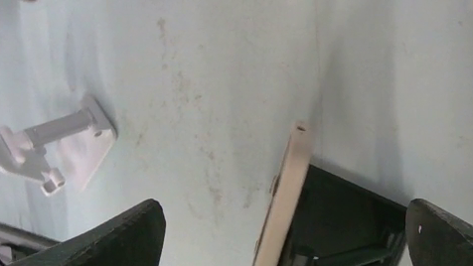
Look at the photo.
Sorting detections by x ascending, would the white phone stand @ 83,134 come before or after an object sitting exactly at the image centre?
before
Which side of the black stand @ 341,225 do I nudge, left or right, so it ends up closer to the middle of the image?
right
